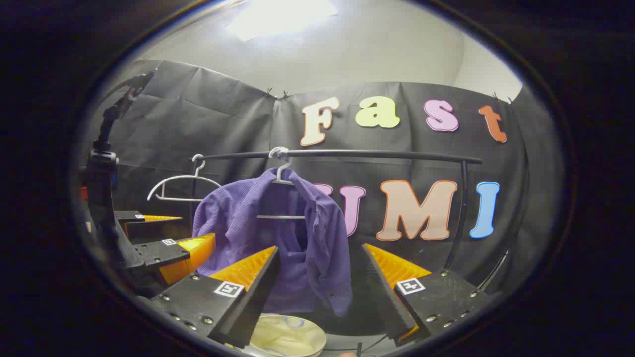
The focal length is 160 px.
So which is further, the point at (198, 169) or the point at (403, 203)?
The point at (403, 203).

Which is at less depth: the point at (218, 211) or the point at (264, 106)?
The point at (218, 211).

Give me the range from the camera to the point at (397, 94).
674mm.

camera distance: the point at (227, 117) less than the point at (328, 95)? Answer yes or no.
Yes.

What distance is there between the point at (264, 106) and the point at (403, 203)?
1084mm.

